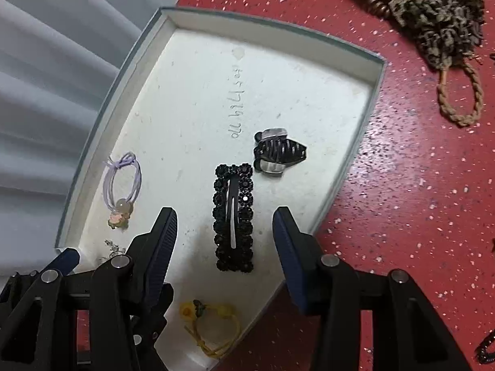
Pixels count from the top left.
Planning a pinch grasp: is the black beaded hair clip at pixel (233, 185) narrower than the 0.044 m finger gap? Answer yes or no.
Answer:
yes
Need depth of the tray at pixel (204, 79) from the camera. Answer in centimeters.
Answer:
20.9 cm
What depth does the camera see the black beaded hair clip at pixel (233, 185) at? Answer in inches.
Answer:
6.9 in
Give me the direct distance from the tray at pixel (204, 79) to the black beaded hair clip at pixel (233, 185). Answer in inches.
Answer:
3.8 in
